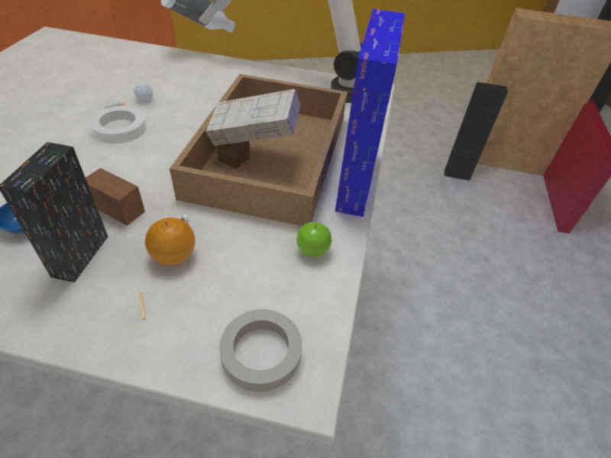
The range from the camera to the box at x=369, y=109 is 66.0 cm.
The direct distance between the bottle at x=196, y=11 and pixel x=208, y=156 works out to 48.4 cm.
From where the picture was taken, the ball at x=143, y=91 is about 102.4 cm away.
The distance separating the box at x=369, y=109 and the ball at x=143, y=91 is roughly 62.0 cm.
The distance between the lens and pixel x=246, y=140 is 84.3 cm.
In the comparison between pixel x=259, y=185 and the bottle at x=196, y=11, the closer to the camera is pixel x=259, y=185.
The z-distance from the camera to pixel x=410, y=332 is 167.4 cm.
